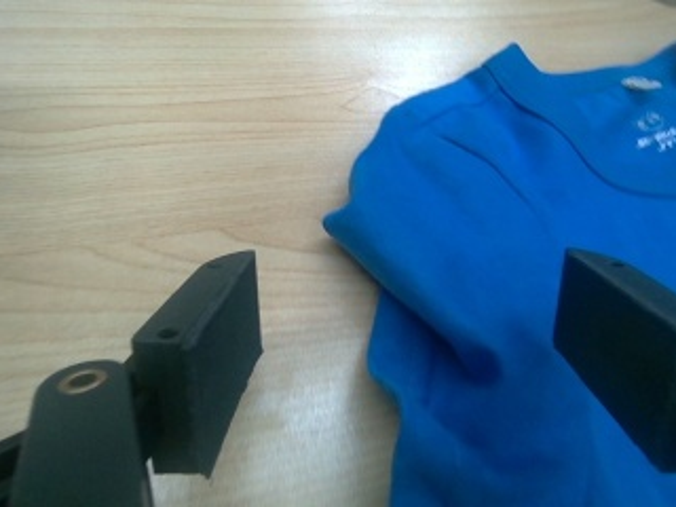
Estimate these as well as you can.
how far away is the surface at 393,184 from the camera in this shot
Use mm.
146 mm
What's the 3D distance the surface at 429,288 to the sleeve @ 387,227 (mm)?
23 mm
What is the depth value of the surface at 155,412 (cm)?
6.6 cm
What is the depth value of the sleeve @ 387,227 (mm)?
126 mm
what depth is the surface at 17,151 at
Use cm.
14.0 cm
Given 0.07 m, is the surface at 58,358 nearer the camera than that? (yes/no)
no
